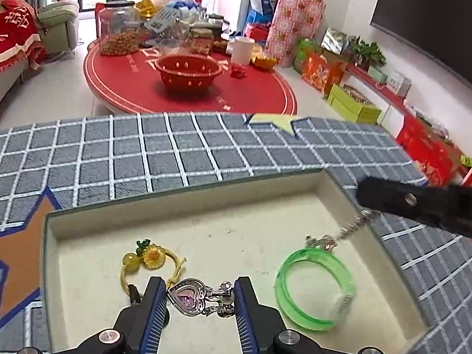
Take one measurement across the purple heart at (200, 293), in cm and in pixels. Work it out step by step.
Actual size ≈ 1.7 cm
Edge pixels: (200, 314), (201, 280)
Apparent size = √((201 − 200)² + (314 − 280)²) = 34 px
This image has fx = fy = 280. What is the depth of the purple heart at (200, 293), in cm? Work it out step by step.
Distance from the camera = focal length × actual size ÷ apparent size = 280 × 1.7 ÷ 34 = 14.0 cm
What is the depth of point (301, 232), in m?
0.261
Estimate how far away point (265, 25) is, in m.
2.256
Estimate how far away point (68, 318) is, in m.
0.182
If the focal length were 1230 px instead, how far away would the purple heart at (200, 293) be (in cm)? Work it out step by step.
Distance from the camera = focal length × actual size ÷ apparent size = 1230 × 1.7 ÷ 34 = 61.5 cm
